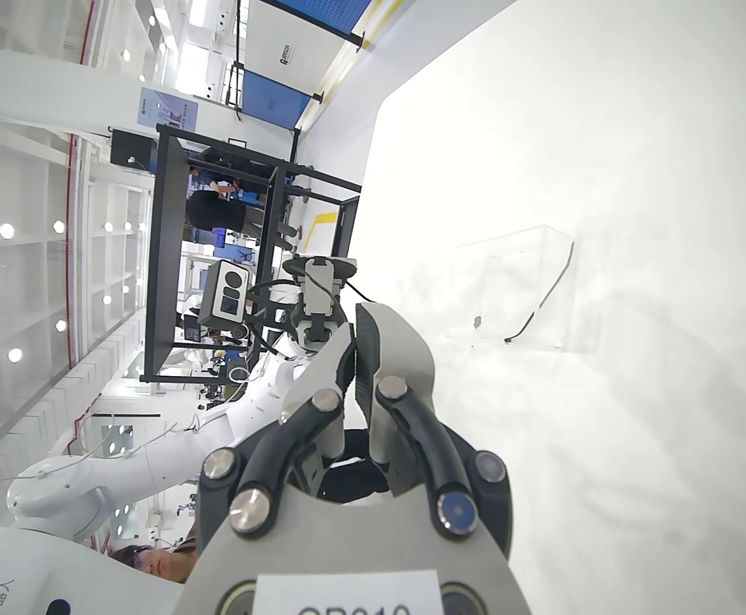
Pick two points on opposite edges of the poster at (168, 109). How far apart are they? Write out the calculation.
Actual size ≈ 61.3 cm
Edges: (139, 106), (196, 113)
Size in the image = √((196 - 139)² + (113 - 106)²) = 57 px
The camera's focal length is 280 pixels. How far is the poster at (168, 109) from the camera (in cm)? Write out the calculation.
Distance from the camera = focal length × actual size / size in the image = 280 × 61.3 / 57 = 301.1 cm
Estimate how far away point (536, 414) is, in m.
0.23
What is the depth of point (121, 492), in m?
0.41
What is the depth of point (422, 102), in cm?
45.3
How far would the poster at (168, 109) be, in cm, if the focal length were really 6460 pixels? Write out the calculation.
Distance from the camera = focal length × actual size / size in the image = 6460 × 61.3 / 57 = 6947.3 cm
